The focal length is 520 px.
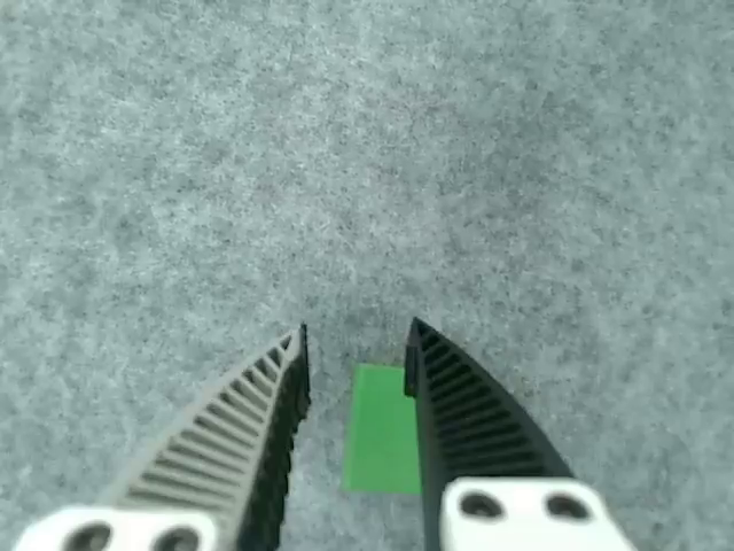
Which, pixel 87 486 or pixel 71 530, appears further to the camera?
pixel 87 486

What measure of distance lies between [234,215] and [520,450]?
10.9cm

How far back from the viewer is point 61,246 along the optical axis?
0.149 meters

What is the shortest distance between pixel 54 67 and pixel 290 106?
7.1cm

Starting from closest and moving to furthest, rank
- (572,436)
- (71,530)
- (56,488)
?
(71,530)
(56,488)
(572,436)

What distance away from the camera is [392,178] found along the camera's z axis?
167 mm

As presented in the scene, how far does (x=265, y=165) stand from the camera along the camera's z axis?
16.2 centimetres

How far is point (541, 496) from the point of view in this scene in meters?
0.075

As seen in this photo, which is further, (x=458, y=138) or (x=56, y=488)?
(x=458, y=138)

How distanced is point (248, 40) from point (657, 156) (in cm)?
14.4

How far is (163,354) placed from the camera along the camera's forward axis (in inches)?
5.92

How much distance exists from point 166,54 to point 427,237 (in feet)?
0.324

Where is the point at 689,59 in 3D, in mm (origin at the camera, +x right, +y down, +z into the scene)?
(118, -79, 188)

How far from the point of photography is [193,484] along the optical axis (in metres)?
0.081

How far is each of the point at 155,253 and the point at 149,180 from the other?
2.2cm

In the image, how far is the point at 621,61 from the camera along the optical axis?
0.184 metres

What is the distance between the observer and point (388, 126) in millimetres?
168

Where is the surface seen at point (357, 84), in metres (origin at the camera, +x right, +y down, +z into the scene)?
(-0.003, -0.062, 0.168)

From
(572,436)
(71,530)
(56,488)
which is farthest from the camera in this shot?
(572,436)

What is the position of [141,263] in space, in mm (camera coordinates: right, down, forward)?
(-66, -4, 152)

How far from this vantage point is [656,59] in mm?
186

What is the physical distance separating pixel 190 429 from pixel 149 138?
102mm
